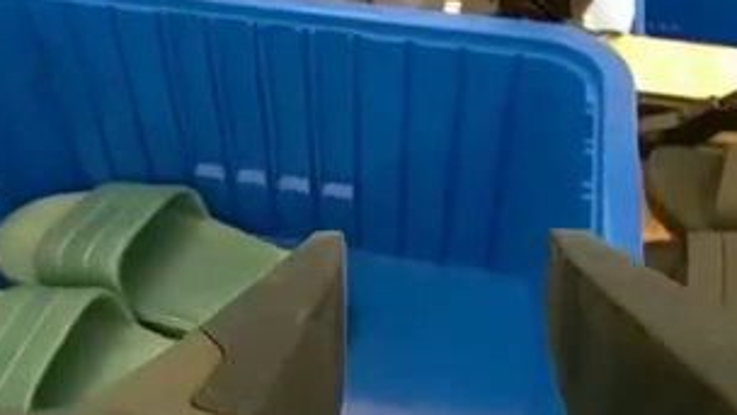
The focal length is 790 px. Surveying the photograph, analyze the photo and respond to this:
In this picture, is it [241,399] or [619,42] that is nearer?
[241,399]

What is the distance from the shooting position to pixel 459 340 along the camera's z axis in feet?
1.761

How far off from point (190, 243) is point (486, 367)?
0.724 feet

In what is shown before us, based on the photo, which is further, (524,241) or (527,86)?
(524,241)

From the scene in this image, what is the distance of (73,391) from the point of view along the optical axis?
47.9 cm

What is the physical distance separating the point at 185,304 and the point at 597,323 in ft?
1.549

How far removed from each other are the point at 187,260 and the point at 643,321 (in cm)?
50.2

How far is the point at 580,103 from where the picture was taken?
0.428m

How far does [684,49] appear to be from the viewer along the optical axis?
0.779m

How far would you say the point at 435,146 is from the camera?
1.656ft

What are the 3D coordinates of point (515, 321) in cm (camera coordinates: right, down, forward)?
(10.1, 7.7, 54.7)

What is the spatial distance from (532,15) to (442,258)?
0.661 ft

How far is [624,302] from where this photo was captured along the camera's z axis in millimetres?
81

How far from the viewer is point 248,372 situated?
0.067 meters

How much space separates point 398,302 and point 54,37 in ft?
0.962

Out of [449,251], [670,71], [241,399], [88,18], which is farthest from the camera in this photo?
[670,71]

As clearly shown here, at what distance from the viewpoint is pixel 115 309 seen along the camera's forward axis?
0.507 metres

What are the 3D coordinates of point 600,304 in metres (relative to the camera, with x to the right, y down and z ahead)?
(0.025, 0.010, 0.086)

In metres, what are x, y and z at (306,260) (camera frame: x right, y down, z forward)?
(-0.007, 0.006, 0.094)

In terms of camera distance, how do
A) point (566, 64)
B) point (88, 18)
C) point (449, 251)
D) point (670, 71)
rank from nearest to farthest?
1. point (566, 64)
2. point (88, 18)
3. point (449, 251)
4. point (670, 71)

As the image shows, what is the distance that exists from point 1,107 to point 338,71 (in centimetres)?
24.4

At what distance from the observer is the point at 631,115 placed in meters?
0.393

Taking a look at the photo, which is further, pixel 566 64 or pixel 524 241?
pixel 524 241
